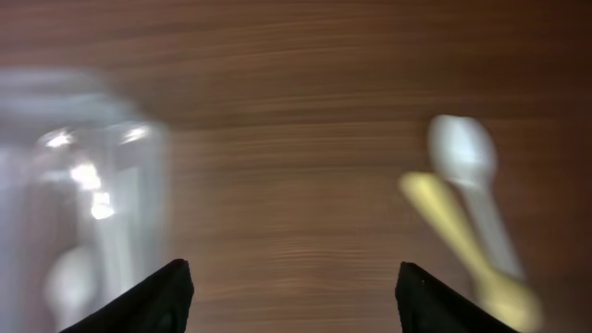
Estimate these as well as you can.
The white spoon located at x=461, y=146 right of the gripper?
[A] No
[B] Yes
B
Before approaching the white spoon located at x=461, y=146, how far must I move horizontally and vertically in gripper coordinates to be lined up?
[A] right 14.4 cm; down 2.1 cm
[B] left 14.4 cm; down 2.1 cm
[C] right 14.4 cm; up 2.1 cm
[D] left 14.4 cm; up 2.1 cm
A
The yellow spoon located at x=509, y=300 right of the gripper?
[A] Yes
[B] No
A
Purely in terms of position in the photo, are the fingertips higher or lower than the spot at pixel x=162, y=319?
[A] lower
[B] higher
B
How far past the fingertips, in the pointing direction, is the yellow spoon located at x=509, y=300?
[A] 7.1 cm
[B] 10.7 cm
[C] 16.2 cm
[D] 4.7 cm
B
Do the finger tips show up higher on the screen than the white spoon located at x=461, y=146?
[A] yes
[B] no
B
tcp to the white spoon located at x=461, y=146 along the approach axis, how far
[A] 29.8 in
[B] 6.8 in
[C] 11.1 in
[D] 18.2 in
B
